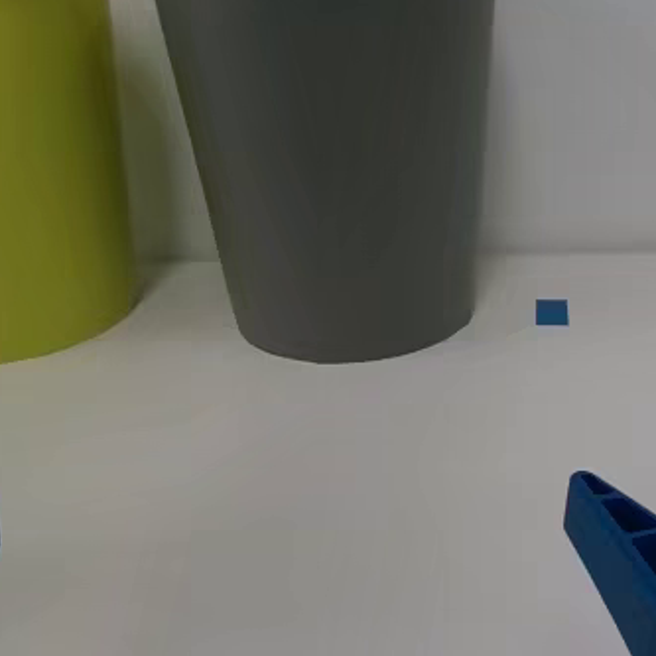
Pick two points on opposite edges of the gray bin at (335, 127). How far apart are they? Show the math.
Real span: about 16.4 cm
Opposite edges: (197, 163), (483, 129)
Span in the image = sqrt((483 - 197)^2 + (163 - 129)^2) = 288 px
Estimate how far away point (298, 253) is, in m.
0.428
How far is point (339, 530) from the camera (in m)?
0.316
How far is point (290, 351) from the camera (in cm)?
46.1
